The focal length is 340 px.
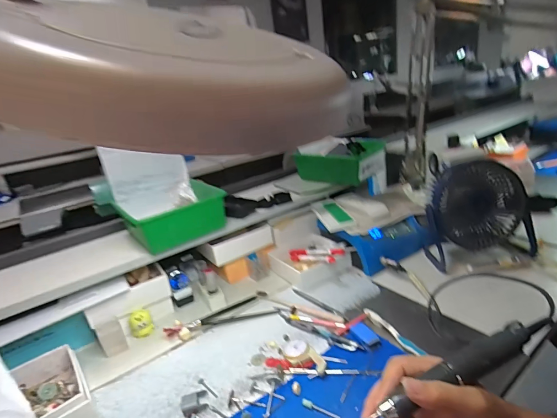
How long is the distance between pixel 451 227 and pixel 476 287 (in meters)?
0.151

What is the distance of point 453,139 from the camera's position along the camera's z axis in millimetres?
762

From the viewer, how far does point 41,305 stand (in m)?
0.481

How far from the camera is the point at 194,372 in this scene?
475 mm

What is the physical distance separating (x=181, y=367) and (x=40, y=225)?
46.39 inches

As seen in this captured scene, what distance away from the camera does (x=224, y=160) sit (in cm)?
177.7

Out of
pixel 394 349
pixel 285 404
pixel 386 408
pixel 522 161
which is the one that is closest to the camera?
pixel 386 408

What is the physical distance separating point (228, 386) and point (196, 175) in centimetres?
138.5

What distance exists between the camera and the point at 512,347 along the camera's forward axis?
1.004 feet

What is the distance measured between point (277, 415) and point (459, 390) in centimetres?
21.5

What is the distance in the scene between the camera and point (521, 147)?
1089 mm

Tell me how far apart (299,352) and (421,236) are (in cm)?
37.3

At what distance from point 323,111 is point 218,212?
1.333ft

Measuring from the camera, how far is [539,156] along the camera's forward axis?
1.201m

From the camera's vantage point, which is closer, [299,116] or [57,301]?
[299,116]

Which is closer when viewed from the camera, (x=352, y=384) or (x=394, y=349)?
(x=352, y=384)

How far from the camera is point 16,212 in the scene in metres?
1.577

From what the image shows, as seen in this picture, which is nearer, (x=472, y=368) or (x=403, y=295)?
(x=472, y=368)

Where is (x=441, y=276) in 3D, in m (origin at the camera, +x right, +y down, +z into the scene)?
(0.300, 0.123, 0.606)

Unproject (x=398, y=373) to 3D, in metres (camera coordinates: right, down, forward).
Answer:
(0.113, 0.153, 0.306)

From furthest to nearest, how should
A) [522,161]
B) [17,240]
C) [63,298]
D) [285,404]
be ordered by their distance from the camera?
1. [17,240]
2. [522,161]
3. [63,298]
4. [285,404]

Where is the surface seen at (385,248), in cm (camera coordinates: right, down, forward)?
(20.8, 7.8, 64.6)

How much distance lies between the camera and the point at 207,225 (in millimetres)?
581
